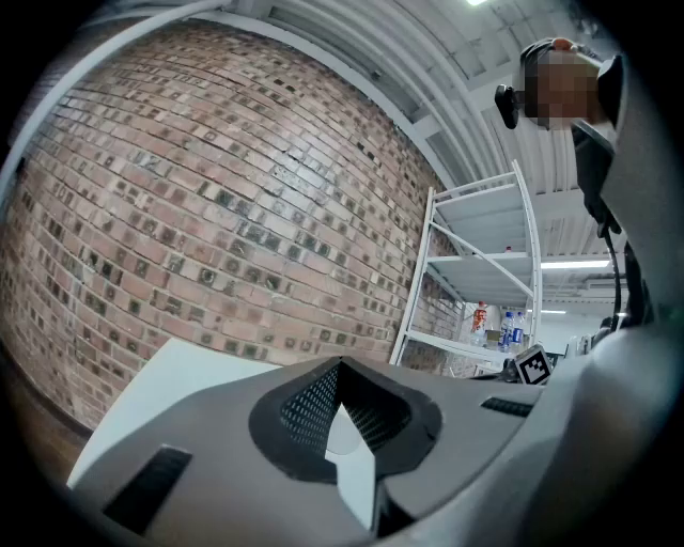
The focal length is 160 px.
[request] So is the surface at (419, 275) further from the camera than 0.5 m, would you say?
[reply] yep
[request] Give the depth of the surface at (391, 158) relative to the camera.
[reply] ~0.85 m
[request] What is the depth value of the surface at (274, 151)?
[reply] ~0.50 m
[request] Depth estimate for the surface at (450, 176), please.
[reply] ~1.33 m
[request] Checking: how far is the surface at (391, 158) from the surface at (278, 239)?
[reply] ~0.85 m
[request] the camera and the surface at (278, 239) more than 0.95 m apart?
[reply] nope
